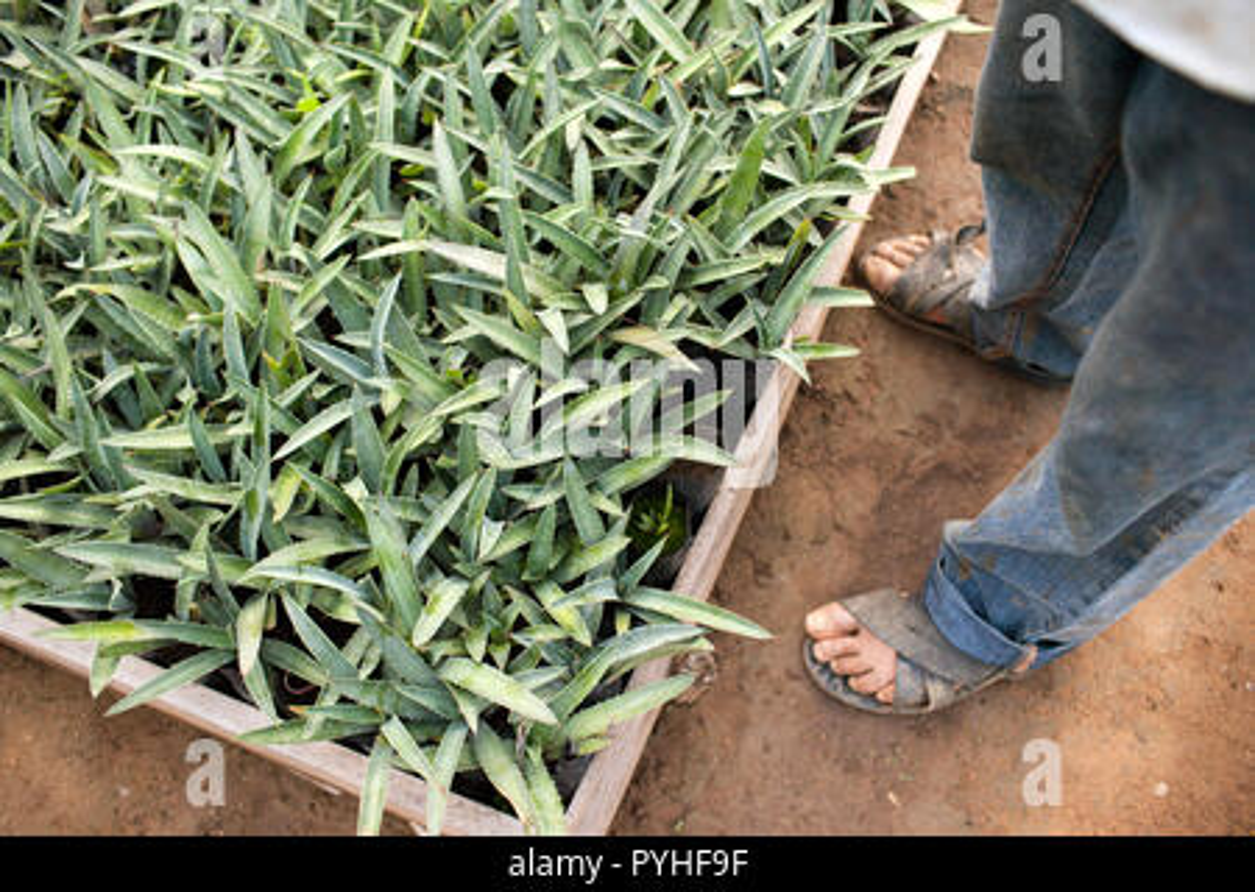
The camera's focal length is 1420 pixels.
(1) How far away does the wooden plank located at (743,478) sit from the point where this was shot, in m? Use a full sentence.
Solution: In camera coordinates, the wooden plank located at (743,478) has a depth of 1.586 metres.
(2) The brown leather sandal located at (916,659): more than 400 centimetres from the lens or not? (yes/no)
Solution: no
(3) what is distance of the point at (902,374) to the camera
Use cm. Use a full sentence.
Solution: The distance between the lens and the point at (902,374) is 198.4 centimetres.
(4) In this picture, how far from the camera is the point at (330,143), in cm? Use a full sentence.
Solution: The camera is separated from the point at (330,143) by 165.0 centimetres.
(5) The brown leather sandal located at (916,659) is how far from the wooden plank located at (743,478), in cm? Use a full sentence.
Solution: Measured point to point, the wooden plank located at (743,478) and the brown leather sandal located at (916,659) are 34.6 centimetres apart.
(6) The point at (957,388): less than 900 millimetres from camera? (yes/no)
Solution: no
